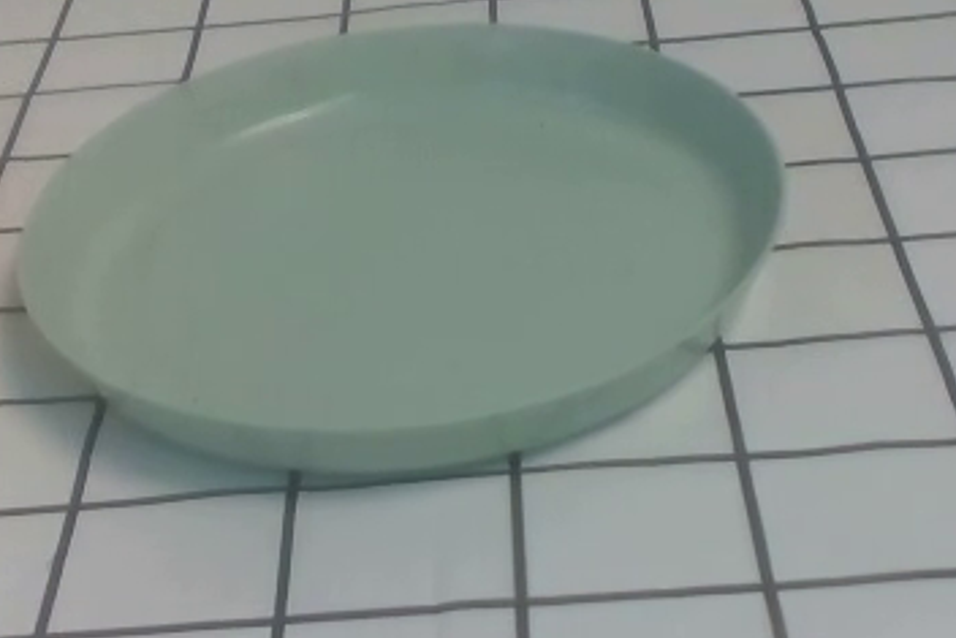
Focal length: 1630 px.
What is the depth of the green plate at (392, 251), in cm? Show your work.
Real span ≈ 18.2 cm
Opposite edges: (24, 286), (775, 217)
Span in the image = √((775 - 24)² + (286 - 217)²) = 754 px
Depth = focal length · real span / span in the image = 1630 · 18.2 / 754 = 39.3 cm
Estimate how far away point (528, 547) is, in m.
0.33
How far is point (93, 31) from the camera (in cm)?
56.0
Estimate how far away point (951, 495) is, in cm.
33.6
